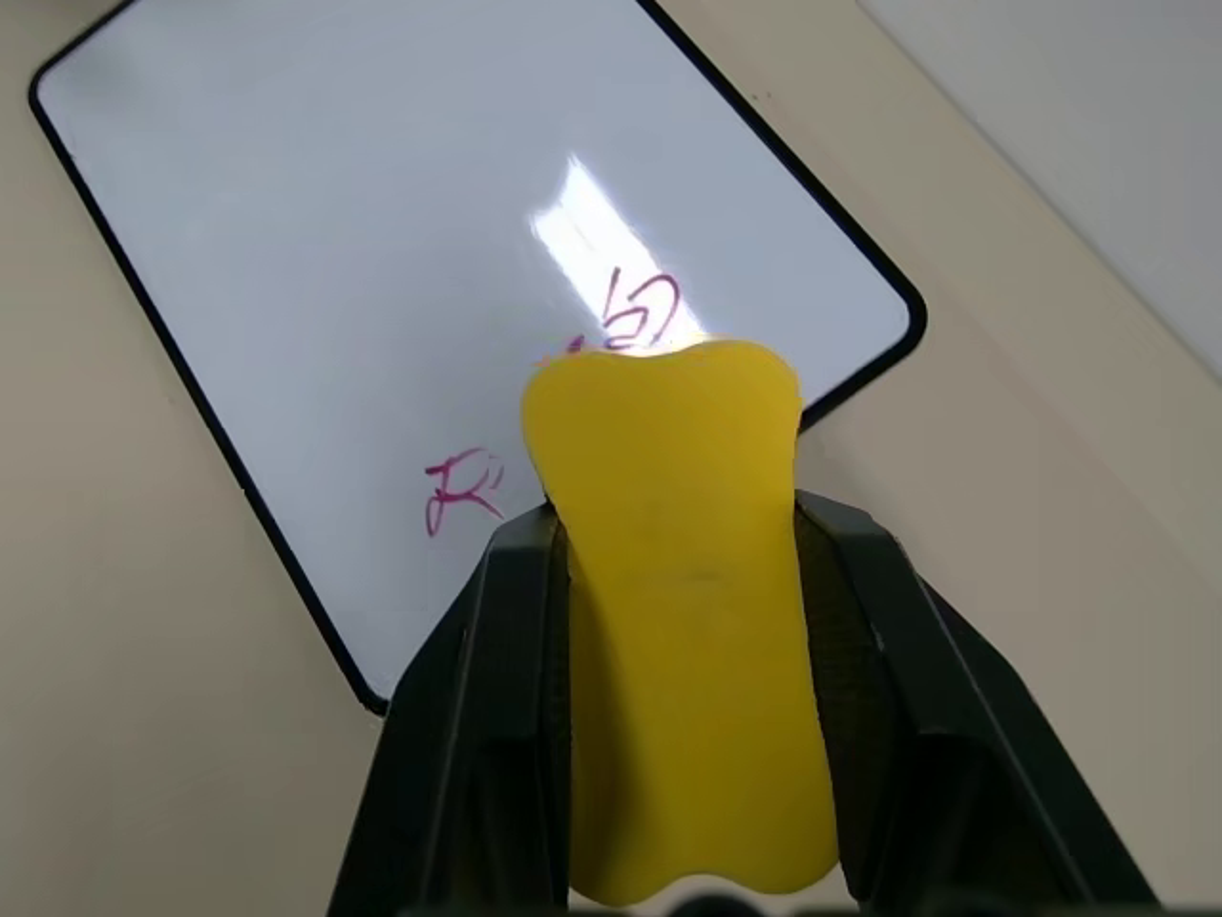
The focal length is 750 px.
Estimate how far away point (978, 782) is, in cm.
6.1
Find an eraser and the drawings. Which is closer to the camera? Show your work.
Eraser: at (680, 612), depth ≈ 8.8 cm
Drawings: at (642, 304), depth ≈ 22.3 cm
Comparison: 8.8 < 22.3
Closer to the camera: eraser
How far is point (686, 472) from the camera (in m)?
0.091
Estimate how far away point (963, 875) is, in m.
0.063
